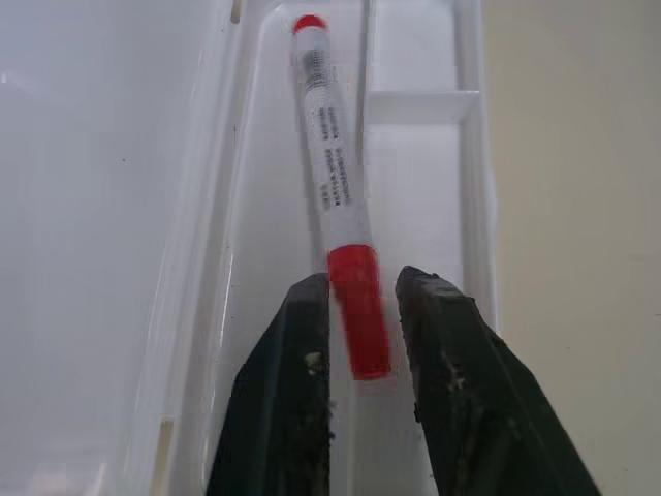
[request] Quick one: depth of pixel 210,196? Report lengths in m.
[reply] 0.128 m
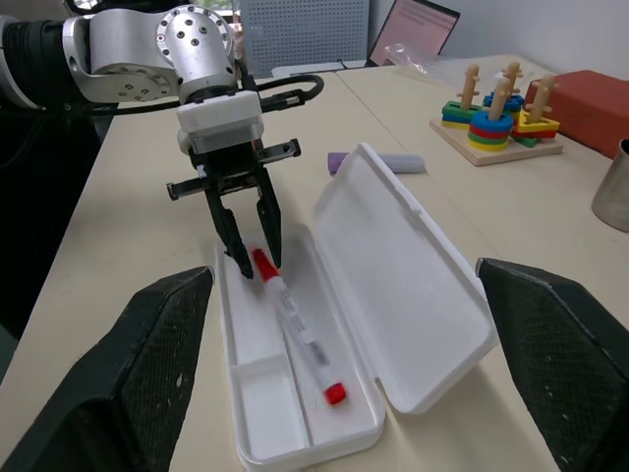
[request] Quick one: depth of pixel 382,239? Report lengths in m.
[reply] 0.269 m
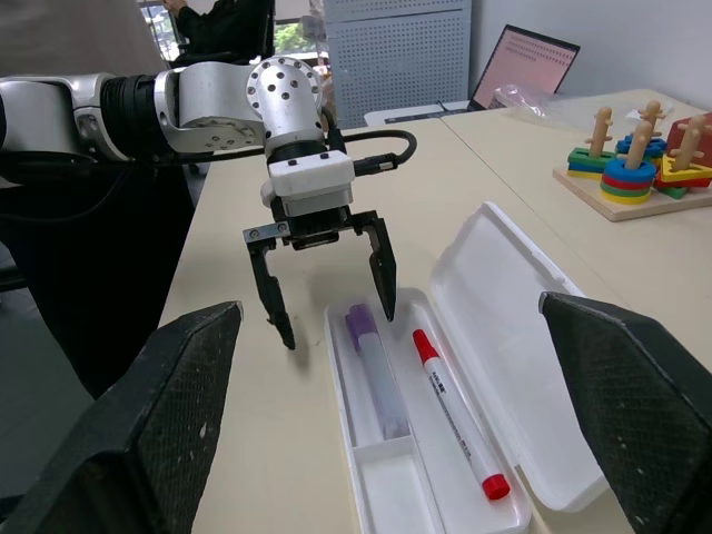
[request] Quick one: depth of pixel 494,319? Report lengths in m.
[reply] 0.288 m
